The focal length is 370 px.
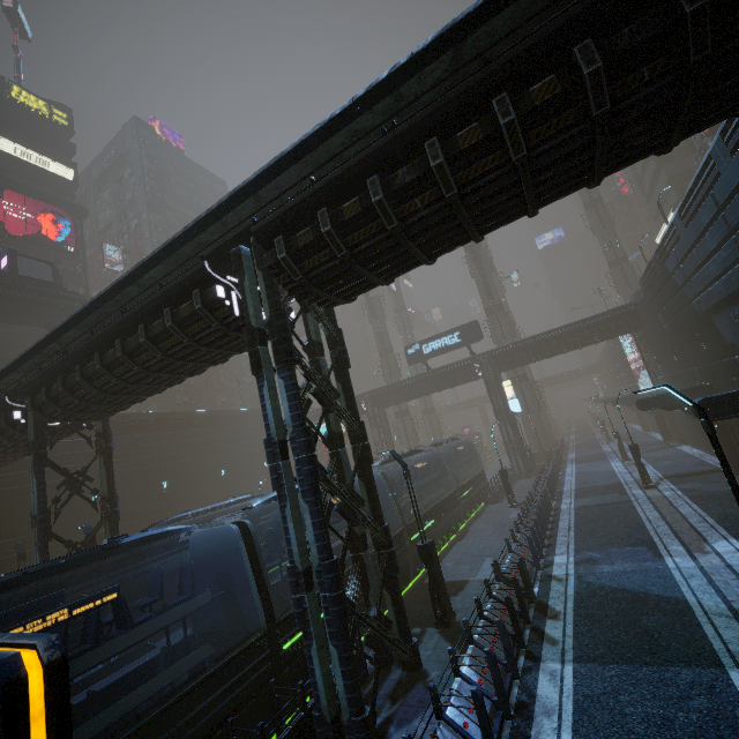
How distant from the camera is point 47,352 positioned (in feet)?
45.2

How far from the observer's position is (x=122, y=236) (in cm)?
5488

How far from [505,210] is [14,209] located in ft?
164

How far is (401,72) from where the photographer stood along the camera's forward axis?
21.8ft

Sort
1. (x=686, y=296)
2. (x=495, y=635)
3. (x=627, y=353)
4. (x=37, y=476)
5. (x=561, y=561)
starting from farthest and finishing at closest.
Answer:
(x=627, y=353)
(x=686, y=296)
(x=37, y=476)
(x=561, y=561)
(x=495, y=635)

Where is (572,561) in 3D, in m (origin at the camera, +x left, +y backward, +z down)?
(-7.67, -13.98, 7.28)

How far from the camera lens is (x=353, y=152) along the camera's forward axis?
26.8 feet

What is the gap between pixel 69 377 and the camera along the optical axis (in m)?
13.7

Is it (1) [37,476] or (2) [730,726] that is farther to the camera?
(1) [37,476]

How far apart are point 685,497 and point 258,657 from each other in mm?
20341

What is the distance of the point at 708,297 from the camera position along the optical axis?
1689 centimetres

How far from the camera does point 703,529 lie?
14.0 m

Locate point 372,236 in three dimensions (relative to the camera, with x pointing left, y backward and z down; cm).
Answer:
(-7, -834, -301)

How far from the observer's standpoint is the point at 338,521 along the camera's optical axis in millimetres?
13648

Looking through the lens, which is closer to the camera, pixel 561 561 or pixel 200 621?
pixel 200 621

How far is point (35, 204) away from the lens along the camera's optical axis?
39062 millimetres

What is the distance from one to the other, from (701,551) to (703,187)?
13.9 metres

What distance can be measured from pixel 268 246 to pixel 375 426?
33.5 metres

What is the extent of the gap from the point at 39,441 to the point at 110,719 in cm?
1342

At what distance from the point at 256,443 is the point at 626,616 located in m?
38.6

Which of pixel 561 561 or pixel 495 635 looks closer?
pixel 495 635

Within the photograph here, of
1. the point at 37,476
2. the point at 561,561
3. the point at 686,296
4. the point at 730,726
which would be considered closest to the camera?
the point at 730,726

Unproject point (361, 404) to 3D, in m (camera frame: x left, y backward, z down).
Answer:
(0.85, -42.00, 4.00)
